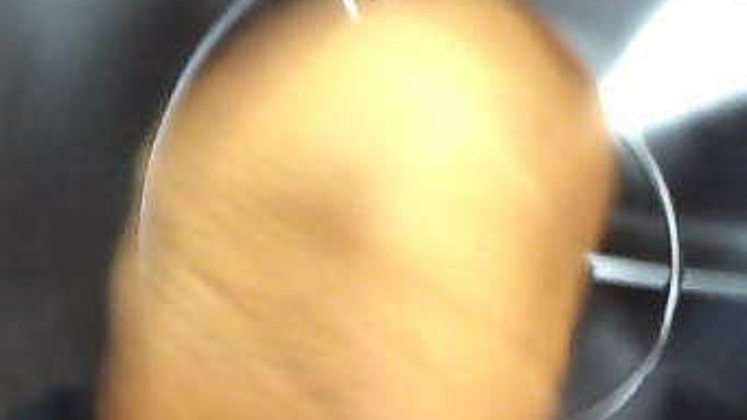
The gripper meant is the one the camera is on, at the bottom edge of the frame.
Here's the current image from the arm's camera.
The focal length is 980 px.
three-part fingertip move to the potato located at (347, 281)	Left: 0.003 metres, up: 0.027 metres, back: 0.015 metres.
